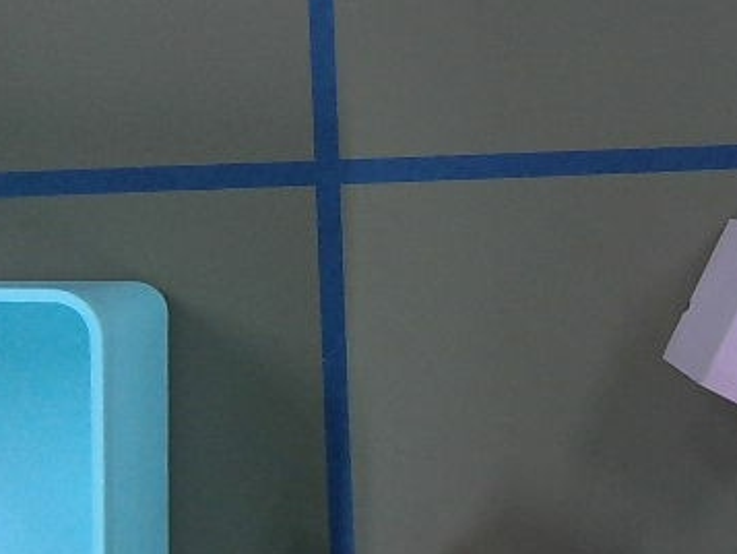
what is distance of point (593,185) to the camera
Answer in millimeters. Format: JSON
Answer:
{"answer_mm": 375}
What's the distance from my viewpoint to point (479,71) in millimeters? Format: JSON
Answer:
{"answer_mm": 373}
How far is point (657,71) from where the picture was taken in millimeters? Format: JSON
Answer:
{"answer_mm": 368}
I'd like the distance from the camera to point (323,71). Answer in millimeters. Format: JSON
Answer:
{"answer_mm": 378}
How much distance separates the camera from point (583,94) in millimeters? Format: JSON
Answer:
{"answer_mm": 371}
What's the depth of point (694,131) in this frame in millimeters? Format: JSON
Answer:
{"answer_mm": 370}
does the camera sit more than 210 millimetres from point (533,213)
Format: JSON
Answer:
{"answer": true}
